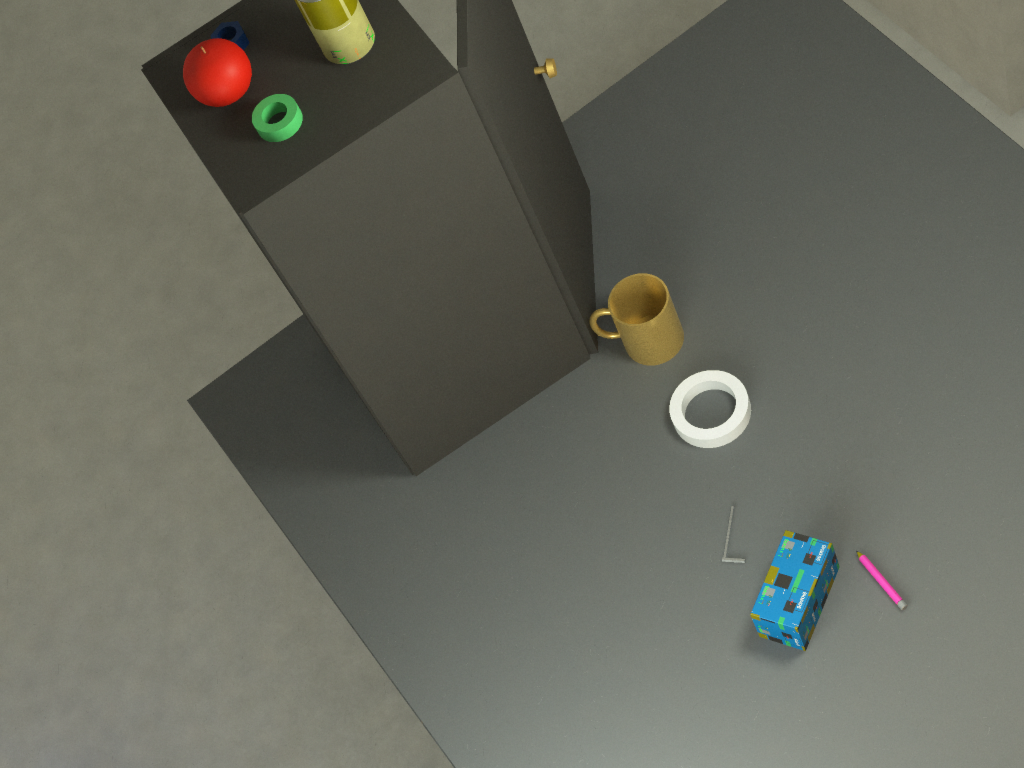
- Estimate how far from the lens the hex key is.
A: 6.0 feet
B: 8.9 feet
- B: 8.9 feet
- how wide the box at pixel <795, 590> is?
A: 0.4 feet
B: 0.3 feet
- B: 0.3 feet
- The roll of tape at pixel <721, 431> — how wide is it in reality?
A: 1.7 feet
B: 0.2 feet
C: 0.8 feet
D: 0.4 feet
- D: 0.4 feet
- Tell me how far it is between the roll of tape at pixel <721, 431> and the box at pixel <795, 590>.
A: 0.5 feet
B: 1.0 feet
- B: 1.0 feet
